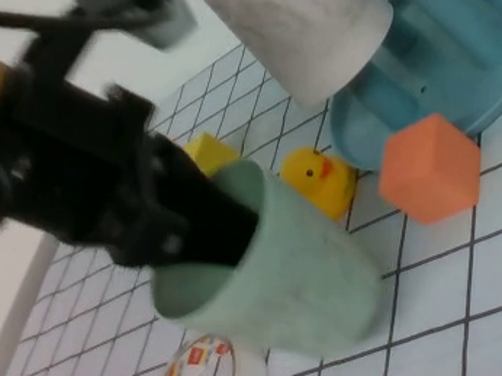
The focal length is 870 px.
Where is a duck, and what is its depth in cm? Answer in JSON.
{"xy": [321, 177], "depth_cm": 48.8}
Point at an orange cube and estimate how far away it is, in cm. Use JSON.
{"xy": [431, 170], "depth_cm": 40.4}
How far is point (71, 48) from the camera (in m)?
0.334
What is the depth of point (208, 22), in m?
0.790
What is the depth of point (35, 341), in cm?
72.0
